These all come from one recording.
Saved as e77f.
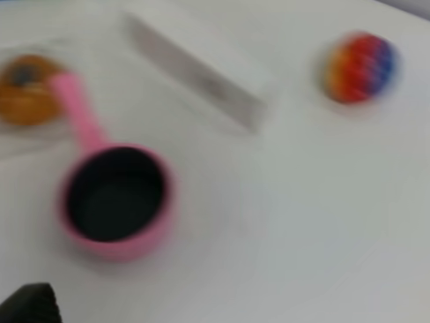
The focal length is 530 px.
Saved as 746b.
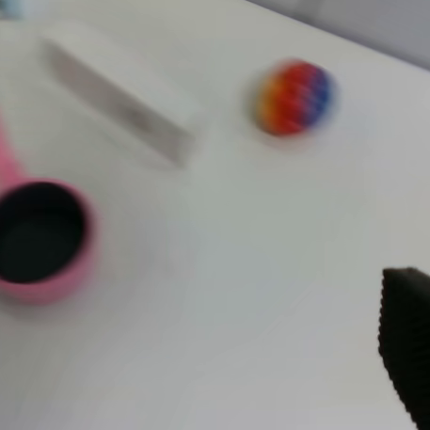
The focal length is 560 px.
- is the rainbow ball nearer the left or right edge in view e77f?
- Right.
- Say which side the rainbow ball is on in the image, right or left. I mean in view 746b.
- Right.
